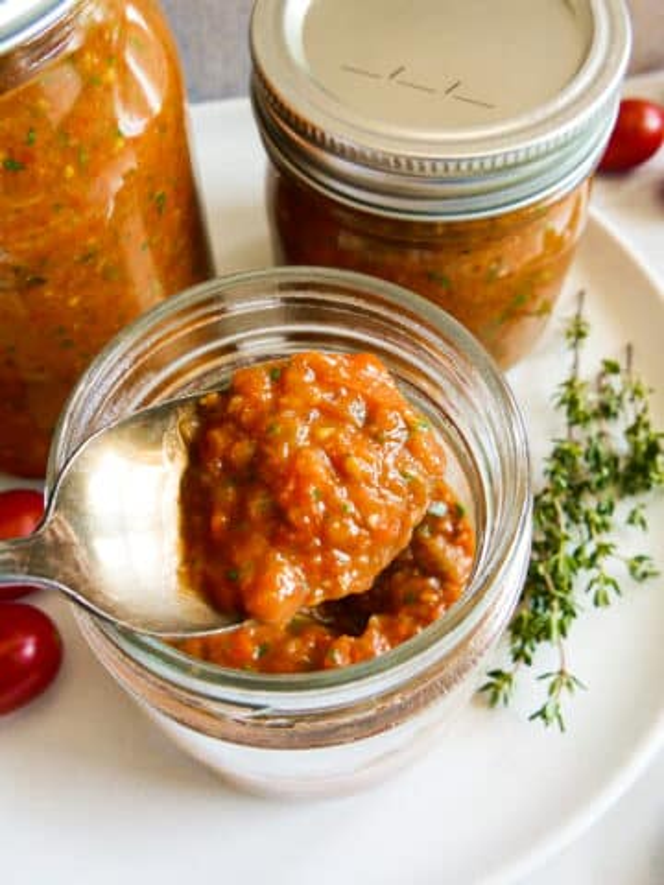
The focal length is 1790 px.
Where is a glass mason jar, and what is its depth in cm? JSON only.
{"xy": [480, 476], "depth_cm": 34.3}
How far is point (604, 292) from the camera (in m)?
0.411
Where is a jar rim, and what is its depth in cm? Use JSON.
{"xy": [480, 578], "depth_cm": 29.9}
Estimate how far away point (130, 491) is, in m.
0.317
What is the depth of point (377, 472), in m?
0.308
